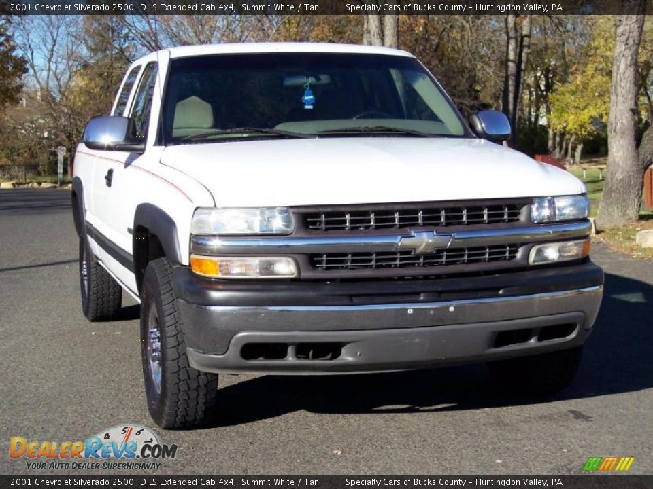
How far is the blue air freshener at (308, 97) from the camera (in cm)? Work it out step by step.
Edges: (308, 86), (308, 109)
Physical size ≈ 13.8 cm
Apparent size = 109 - 86 = 23 px
Focal length ≈ 950 px
Distance = focal length · physical size / apparent size = 950 · 13.8 / 23 = 570.0 cm
